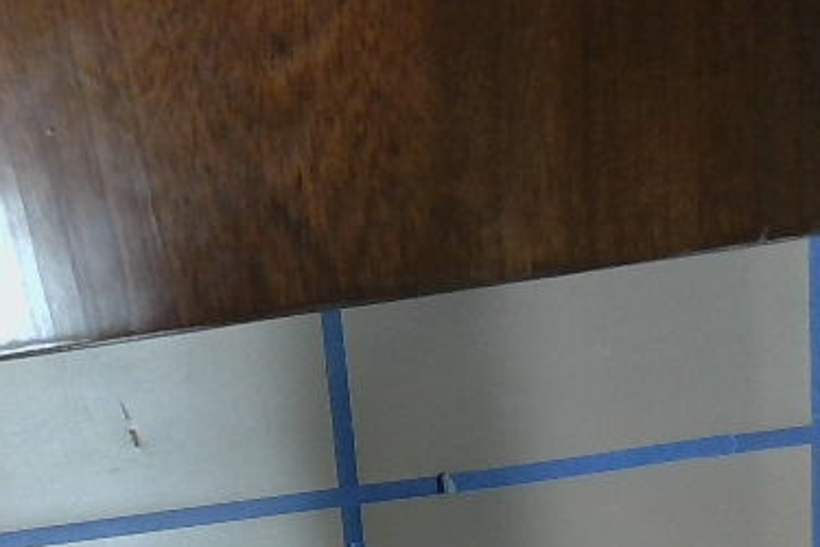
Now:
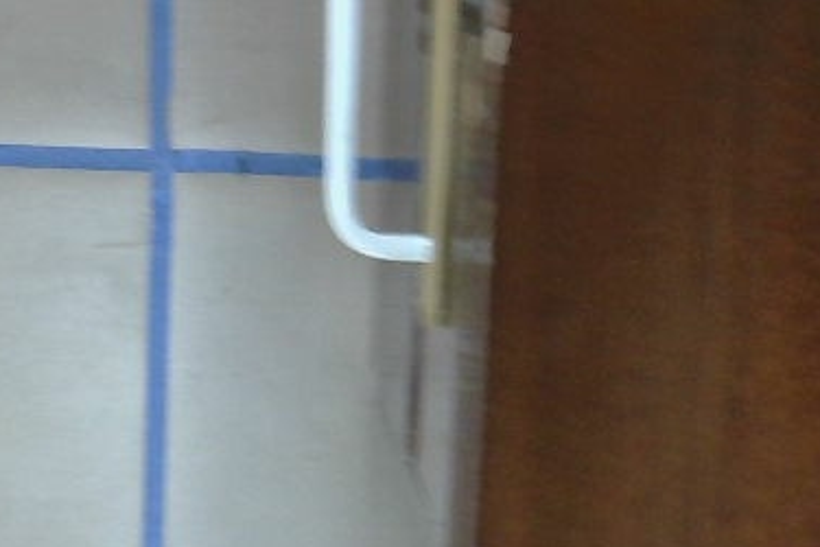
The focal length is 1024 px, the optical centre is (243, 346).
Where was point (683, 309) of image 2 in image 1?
[38, 5]
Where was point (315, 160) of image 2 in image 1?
out of view
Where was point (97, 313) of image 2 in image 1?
out of view
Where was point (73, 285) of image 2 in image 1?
out of view
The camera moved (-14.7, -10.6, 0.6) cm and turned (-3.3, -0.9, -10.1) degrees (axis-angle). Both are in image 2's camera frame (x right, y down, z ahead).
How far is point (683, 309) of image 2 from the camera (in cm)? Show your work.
Same point in image 1: (38, 5)
Lens distortion: small
Without the rotation = (38, 5) rotated by (3.3, 0.9, 10.1) degrees = (120, -91)
Shift in x = 120 − 683 = -563 px
Pixels from centre = 120 − 243 = -123 px
Depth = (focal length × move right − pixels from centre × move ahead) ÷ shift = (1024 × (-14.7) − (-123) × 0.6) ÷ (-563) = (-15052.8 − (-73.8)) ÷ (-563) = -14979 ÷ (-563) = 26.6 cm
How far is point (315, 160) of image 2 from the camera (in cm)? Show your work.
Same point in image 1: out of view, so can't triangulate
Depth by eye ≈ 45.7 cm
